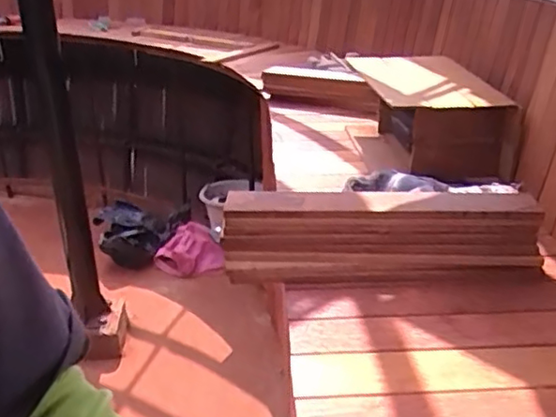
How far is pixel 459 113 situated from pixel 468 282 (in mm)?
358

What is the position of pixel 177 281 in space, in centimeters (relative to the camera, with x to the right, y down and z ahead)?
(-37.7, 27.6, 235.9)

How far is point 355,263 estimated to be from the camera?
31.58 inches

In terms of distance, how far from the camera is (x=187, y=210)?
8.724 ft

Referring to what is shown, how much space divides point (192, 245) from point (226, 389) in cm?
70.9

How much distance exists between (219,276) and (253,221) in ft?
5.05

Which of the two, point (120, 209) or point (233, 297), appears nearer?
point (233, 297)

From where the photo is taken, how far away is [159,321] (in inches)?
82.69

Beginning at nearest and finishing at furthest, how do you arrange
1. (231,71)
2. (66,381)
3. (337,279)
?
1. (66,381)
2. (337,279)
3. (231,71)

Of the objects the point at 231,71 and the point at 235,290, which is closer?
the point at 231,71

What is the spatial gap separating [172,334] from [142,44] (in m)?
1.07

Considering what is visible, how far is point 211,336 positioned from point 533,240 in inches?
54.57

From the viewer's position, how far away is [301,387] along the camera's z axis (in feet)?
2.07

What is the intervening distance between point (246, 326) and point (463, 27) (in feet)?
4.13

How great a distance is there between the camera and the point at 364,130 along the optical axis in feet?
4.42

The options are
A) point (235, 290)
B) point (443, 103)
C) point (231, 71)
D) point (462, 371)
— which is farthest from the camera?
point (235, 290)

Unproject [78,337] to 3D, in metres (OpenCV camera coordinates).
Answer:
(-0.114, 0.074, 0.361)

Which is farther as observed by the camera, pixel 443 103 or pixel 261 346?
pixel 261 346

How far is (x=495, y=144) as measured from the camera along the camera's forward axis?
1.06 meters

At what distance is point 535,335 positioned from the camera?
703 mm

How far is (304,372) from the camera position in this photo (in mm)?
652

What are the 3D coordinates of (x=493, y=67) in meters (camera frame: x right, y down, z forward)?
(0.450, -0.295, 1.251)

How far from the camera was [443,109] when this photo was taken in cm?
102.5
